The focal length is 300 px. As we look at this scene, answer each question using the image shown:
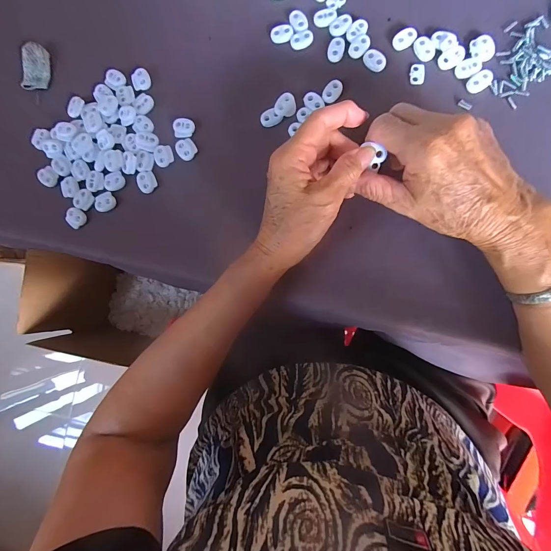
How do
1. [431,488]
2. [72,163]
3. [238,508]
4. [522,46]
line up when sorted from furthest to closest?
1. [72,163]
2. [522,46]
3. [431,488]
4. [238,508]

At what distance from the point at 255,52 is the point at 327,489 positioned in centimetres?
39.2

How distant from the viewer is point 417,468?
23.9 centimetres

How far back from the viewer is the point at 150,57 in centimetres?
31.9

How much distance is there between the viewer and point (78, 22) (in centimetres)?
33.7

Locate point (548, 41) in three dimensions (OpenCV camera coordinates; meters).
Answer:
(0.247, -0.212, 0.273)

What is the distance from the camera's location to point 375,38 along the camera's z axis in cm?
29.1

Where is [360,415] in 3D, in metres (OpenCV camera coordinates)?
(0.076, 0.126, 0.272)

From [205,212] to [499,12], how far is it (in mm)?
339

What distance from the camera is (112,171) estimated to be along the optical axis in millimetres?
314

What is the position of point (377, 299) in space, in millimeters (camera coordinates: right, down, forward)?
(103, 24, 303)

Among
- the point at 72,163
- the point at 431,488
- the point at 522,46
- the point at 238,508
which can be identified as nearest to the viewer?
the point at 238,508

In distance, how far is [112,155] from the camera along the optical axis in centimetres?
31.2

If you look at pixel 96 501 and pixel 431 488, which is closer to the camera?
pixel 96 501

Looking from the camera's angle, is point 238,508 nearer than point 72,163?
Yes

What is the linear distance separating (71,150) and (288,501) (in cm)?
38.2

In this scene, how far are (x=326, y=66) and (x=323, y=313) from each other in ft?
0.804

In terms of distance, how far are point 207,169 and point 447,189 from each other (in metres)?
0.227

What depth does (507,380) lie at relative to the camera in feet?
1.065

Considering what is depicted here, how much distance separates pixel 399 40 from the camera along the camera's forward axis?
0.935 ft

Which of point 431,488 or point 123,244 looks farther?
point 123,244

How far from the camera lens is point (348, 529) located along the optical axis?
0.179 m

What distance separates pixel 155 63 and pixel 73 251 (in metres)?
0.221
